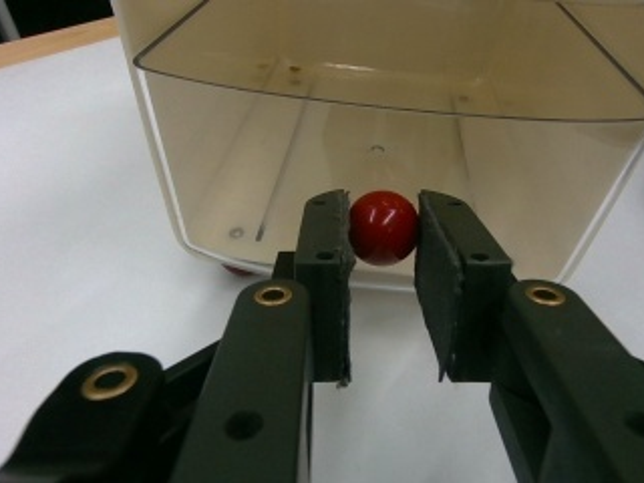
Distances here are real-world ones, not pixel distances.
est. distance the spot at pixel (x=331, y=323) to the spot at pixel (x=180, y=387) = 0.03 meters.
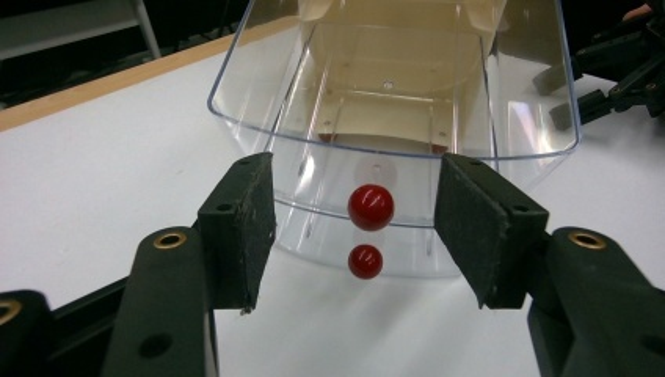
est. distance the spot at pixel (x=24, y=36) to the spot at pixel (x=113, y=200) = 2.04 meters.
